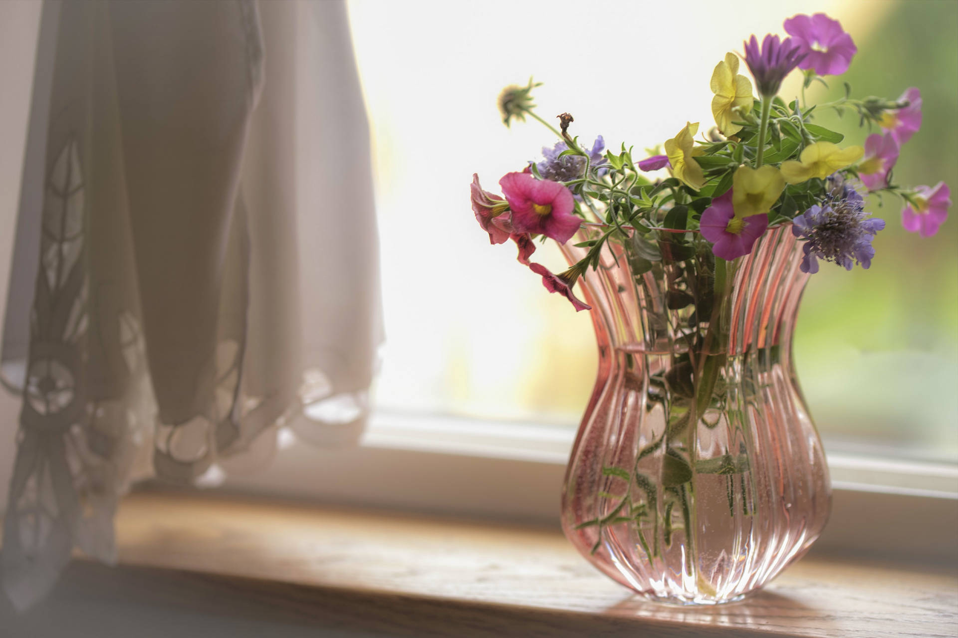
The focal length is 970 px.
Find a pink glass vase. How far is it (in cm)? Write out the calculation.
Pixel: (694, 422)
Endpoints: (692, 601), (697, 239)
Apparent span = √((697 − 692)² + (601 − 239)²) = 362 px
True span ≈ 15.5 cm
Depth = focal length × true span ÷ apparent span = 970 × 15.5 ÷ 362 = 41.5 cm
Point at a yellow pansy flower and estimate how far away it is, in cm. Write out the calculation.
Pixel: (820, 162)
Endpoints: (782, 173), (863, 148)
Apparent span = √((863 − 782)² + (173 − 148)²) = 85 px
True span ≈ 3.2 cm
Depth = focal length × true span ÷ apparent span = 970 × 3.2 ÷ 85 = 36.5 cm
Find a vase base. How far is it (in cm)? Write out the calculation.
Pixel: (690, 600)
Endpoints: (639, 595), (743, 599)
Apparent span = √((743 − 639)² + (599 − 595)²) = 104 px
True span ≈ 4.6 cm
Depth = focal length × true span ÷ apparent span = 970 × 4.6 ÷ 104 = 42.9 cm
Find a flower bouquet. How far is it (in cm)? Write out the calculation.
Pixel: (706, 311)
Endpoints: (653, 598), (754, 37)
Apparent span = √((754 − 653)² + (598 − 37)²) = 570 px
True span ≈ 24.0 cm
Depth = focal length × true span ÷ apparent span = 970 × 24.0 ÷ 570 = 40.8 cm
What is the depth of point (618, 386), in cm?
43.3
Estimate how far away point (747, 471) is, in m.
0.409
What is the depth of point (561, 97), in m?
0.552
